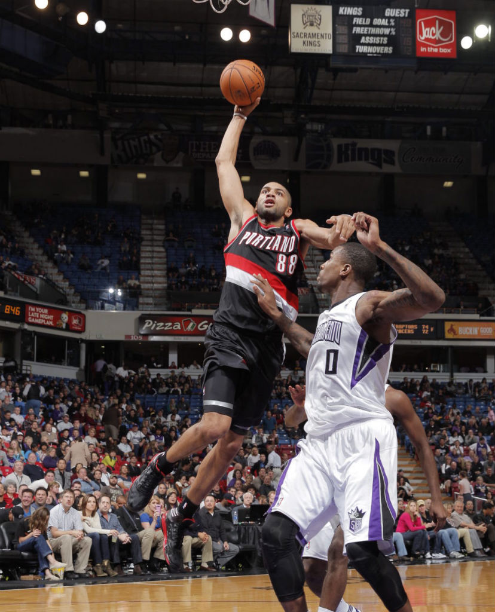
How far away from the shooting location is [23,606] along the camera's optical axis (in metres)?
7.93

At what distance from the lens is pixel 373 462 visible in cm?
425

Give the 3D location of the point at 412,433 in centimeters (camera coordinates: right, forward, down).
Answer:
(104, 480, 80)

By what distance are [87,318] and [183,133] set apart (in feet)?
35.1

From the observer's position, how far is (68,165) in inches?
1417

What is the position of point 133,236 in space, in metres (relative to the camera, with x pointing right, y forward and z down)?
(-5.12, 34.28, -3.12)

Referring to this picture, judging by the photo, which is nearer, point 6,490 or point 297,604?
point 297,604

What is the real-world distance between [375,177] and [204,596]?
31831 mm

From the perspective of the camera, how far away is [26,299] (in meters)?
26.7

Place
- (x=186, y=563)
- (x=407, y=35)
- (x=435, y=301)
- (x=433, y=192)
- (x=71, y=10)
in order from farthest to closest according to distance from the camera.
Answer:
(x=433, y=192) > (x=71, y=10) > (x=407, y=35) > (x=186, y=563) > (x=435, y=301)

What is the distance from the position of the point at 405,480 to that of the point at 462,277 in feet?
56.0

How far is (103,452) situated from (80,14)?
16.1m

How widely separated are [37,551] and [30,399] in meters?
10.6

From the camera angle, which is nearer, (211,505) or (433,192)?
(211,505)

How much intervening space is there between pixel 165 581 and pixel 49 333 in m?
18.4

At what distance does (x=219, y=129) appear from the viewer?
36.0 m

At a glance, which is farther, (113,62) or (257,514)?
(113,62)

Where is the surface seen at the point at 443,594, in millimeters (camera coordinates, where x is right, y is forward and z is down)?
(2342, 9141, 3447)

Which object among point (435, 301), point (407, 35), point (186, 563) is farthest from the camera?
point (407, 35)

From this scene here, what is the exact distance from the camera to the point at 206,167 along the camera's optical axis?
3697 cm

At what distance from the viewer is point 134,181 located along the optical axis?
123 feet

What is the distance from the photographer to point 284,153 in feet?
119

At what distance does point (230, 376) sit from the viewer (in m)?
5.14
